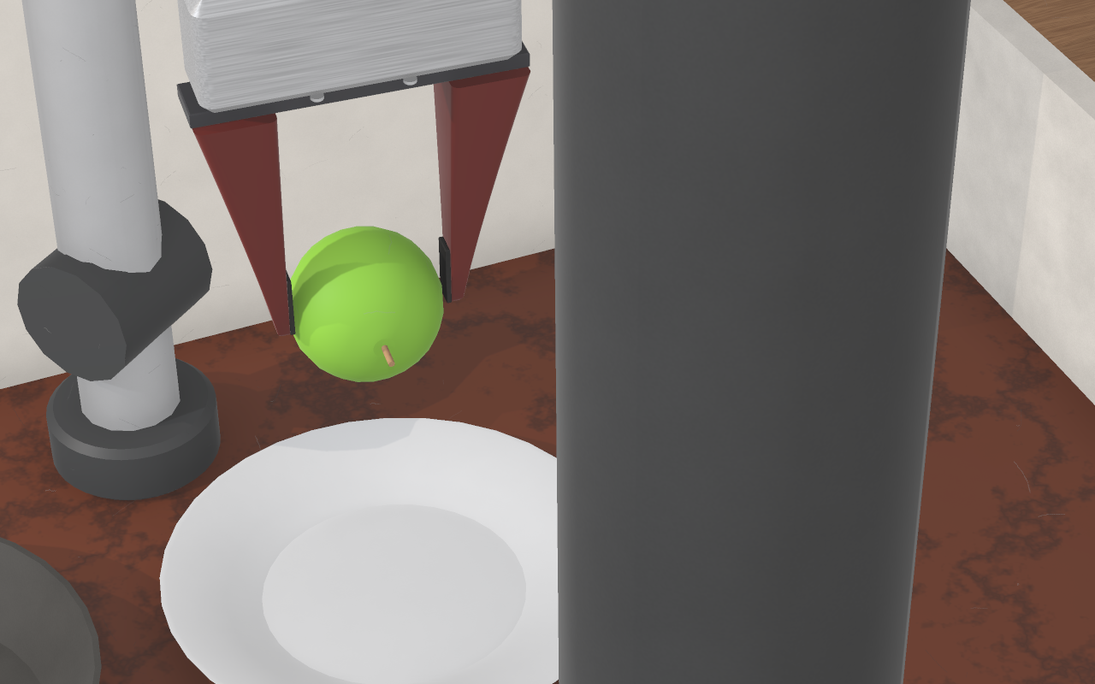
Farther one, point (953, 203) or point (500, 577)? point (953, 203)
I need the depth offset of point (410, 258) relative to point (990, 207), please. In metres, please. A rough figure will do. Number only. -0.5
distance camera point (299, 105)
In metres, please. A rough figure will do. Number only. 0.9
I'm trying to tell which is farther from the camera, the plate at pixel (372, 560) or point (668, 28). plate at pixel (372, 560)
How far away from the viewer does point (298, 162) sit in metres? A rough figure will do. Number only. 1.5
